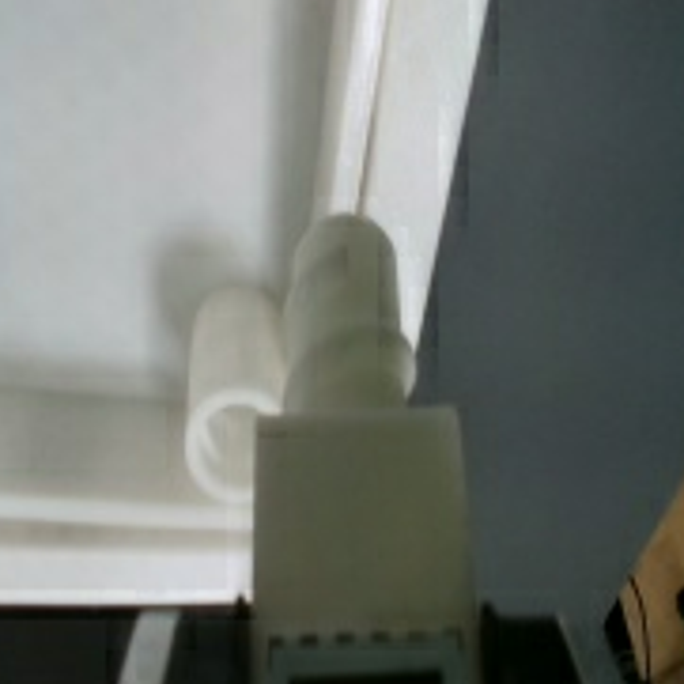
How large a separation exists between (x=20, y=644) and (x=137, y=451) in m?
0.108

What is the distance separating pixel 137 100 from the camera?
0.525 feet

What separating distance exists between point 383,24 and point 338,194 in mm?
27

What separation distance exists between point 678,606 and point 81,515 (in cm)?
191.8

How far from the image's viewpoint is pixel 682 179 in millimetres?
195

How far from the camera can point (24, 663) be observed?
0.264 meters

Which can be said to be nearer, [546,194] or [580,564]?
[546,194]

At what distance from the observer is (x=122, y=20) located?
0.494ft

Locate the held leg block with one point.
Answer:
(357, 530)

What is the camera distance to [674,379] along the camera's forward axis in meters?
0.237

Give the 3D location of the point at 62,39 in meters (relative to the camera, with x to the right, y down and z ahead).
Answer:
(-0.071, -0.043, 0.151)

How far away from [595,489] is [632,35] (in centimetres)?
12.8

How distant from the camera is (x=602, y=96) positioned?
17.9cm

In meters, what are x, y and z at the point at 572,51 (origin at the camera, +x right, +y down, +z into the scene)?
(0.065, -0.046, 0.171)

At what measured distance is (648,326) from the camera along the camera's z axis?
0.730ft

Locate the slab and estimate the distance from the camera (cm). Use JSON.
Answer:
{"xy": [85, 115], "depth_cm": 16.0}

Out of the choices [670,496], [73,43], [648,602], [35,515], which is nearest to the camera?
[73,43]

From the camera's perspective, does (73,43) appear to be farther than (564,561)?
No

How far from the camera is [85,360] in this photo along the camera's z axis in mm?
195
